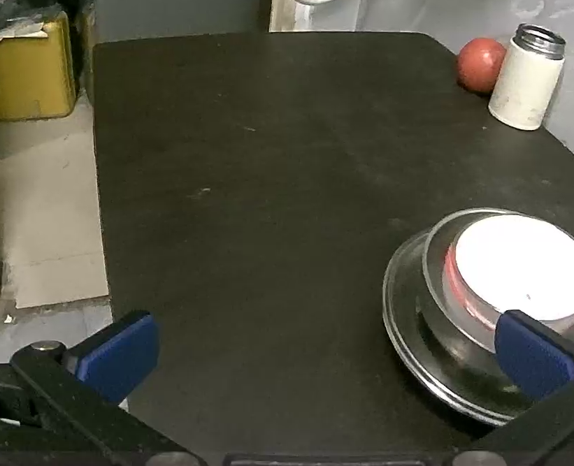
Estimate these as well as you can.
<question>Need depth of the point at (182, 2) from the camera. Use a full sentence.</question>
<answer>Seen from the camera, the point at (182, 2) lies at a depth of 1.144 metres.</answer>
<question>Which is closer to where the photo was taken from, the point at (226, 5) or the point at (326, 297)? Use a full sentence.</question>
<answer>When the point at (226, 5) and the point at (326, 297) are compared by distance to the camera, the closer is the point at (326, 297).</answer>
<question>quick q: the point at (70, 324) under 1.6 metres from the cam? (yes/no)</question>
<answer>Yes.</answer>
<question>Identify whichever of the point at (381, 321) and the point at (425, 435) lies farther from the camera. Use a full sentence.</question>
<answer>Looking at the point at (381, 321) and the point at (425, 435), the one further back is the point at (381, 321).</answer>
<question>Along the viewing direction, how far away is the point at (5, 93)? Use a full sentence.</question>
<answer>The camera is separated from the point at (5, 93) by 1.568 metres.</answer>
